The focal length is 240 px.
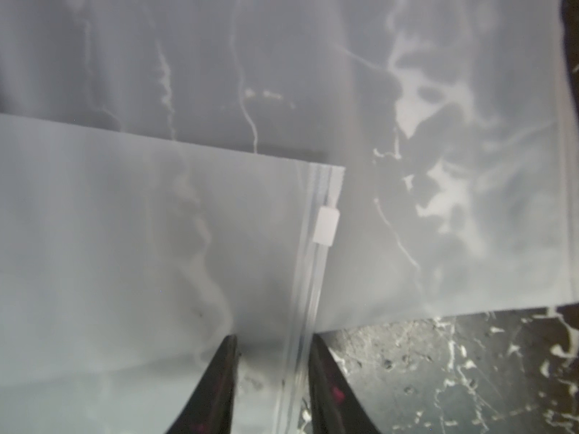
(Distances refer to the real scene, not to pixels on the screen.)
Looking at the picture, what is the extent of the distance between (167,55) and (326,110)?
5.6 centimetres

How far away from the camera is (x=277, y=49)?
80 millimetres

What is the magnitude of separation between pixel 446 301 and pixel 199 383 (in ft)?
0.30

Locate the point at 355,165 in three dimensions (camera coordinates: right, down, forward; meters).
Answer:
(0.023, -0.017, 0.088)

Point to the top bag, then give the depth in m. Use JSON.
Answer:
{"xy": [122, 243], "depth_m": 0.086}

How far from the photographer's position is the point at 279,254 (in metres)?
0.09

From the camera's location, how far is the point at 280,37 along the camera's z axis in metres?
0.08

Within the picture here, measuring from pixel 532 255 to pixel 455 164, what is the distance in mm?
45

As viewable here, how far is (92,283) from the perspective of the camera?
0.287ft

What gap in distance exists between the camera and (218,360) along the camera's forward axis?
0.256 feet

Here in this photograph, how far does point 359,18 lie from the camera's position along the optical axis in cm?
8.0

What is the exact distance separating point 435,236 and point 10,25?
161 millimetres

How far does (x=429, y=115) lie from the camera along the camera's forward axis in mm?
87

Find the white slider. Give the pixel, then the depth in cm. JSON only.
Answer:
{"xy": [326, 226], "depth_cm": 9.0}

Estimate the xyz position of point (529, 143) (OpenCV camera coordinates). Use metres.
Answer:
(0.084, -0.024, 0.090)

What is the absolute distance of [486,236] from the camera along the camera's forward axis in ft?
0.31
